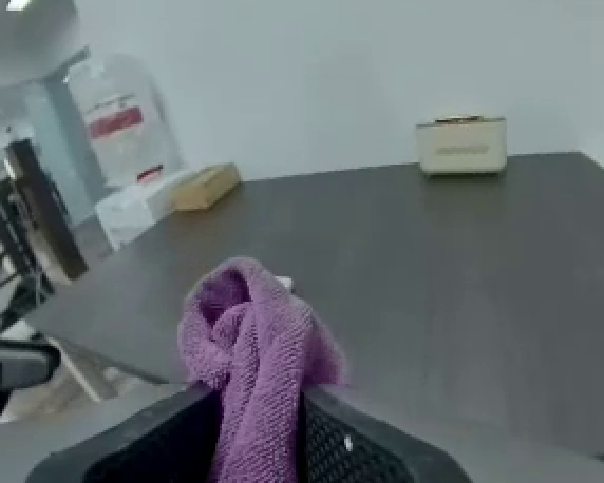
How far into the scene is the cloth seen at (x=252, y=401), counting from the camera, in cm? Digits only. 9.2
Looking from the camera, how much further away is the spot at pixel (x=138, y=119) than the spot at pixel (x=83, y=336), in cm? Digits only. 45.6
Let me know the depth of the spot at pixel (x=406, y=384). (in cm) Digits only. 30.6
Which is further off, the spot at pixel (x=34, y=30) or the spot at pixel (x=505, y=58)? spot at pixel (x=34, y=30)
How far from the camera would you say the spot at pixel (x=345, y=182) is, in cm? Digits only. 89.0
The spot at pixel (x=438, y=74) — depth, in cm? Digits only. 76.2
